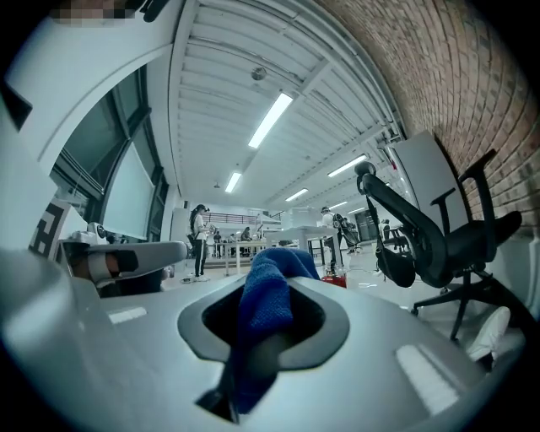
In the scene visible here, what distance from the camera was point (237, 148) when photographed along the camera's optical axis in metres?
2.90

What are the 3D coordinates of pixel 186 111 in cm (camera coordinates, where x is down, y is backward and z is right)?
(-188.7, -176.1, -155.8)

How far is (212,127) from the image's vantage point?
2236 millimetres

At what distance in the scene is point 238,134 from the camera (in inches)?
98.75

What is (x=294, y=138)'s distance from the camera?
2.77 m

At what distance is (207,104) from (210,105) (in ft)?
0.23

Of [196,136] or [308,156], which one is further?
[308,156]

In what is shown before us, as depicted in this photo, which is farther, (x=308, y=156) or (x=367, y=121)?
(x=308, y=156)

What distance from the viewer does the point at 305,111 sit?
2.06 meters

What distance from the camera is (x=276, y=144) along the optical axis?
2917 mm

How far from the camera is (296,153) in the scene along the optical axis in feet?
10.87

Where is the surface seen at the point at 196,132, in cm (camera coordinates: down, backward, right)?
(-171.7, -227.0, -157.6)

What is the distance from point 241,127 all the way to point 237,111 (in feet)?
1.27

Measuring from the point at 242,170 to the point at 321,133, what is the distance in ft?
8.01

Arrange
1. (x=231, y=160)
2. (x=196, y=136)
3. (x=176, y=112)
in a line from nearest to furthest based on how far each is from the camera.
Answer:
(x=176, y=112) → (x=196, y=136) → (x=231, y=160)

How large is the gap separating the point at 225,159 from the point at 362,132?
12.123ft

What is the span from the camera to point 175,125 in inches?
76.69

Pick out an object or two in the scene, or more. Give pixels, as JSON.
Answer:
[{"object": "cloth", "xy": [266, 308]}, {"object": "fire extinguisher", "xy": [337, 283]}]
